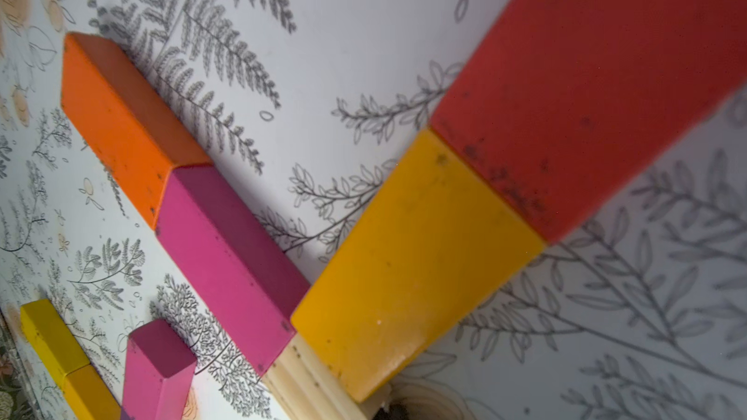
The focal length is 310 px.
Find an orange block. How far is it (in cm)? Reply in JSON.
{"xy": [127, 124], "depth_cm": 9.8}
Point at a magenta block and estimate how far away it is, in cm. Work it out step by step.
Pixel: (252, 285)
Endpoints: (169, 176), (290, 338)
Size in the image = √((290 - 169)² + (338 - 176)²) = 202 px
Real size ≈ 5.9 cm
Depth = focal length × real size / size in the image = 310 × 5.9 / 202 = 9.1 cm
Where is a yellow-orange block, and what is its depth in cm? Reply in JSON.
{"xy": [438, 243], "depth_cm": 6.2}
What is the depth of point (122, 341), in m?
0.19
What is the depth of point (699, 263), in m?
0.06
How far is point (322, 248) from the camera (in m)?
0.09
